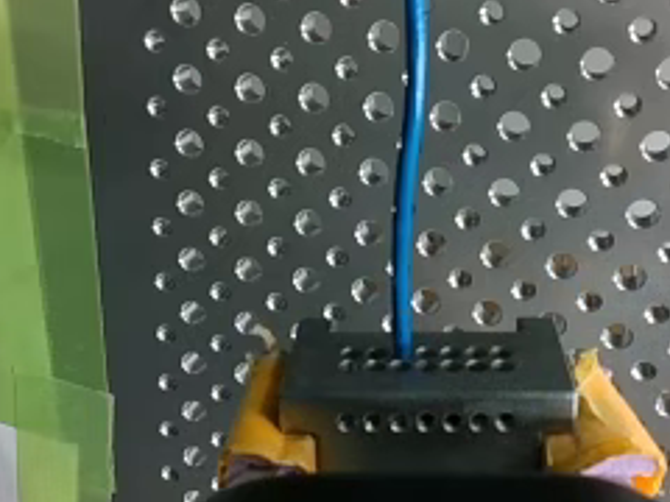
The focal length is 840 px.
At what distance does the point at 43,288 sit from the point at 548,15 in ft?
0.65

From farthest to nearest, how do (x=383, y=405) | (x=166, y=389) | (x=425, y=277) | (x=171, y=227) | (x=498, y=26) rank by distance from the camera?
(x=166, y=389) > (x=171, y=227) > (x=425, y=277) > (x=498, y=26) > (x=383, y=405)

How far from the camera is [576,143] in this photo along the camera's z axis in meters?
0.23

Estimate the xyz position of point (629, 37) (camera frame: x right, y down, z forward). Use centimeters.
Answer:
(7.8, -5.7, 21.9)

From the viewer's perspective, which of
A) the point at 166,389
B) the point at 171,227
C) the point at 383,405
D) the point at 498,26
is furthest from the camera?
the point at 166,389

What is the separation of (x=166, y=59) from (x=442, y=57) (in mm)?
85

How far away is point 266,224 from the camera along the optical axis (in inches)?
10.74

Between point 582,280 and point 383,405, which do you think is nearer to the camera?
point 383,405

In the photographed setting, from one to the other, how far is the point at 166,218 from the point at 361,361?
17.7 centimetres

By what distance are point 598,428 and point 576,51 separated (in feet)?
0.47

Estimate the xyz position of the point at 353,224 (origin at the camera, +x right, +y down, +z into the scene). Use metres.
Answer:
(0.006, -0.008, 0.264)

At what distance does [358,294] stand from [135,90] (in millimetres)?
94

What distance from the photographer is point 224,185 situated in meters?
0.27

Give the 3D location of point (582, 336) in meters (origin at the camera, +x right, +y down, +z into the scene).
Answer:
(0.076, 0.026, 0.254)

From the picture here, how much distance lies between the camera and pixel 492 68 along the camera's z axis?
0.764 ft

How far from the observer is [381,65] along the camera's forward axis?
0.795 ft

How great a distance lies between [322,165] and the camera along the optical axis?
0.852 feet

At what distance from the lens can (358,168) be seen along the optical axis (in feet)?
0.84

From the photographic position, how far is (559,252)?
246 mm

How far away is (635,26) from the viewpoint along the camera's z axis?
22.1cm

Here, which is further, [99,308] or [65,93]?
[99,308]

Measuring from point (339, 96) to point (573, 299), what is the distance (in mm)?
94

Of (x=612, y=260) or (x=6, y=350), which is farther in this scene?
(x=6, y=350)
